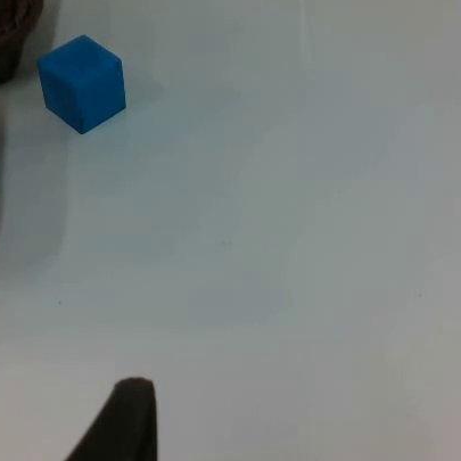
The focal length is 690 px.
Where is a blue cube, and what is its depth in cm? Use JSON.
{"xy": [82, 79], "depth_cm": 53.5}
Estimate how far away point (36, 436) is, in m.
0.404
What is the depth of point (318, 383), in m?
0.423
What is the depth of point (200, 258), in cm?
48.6
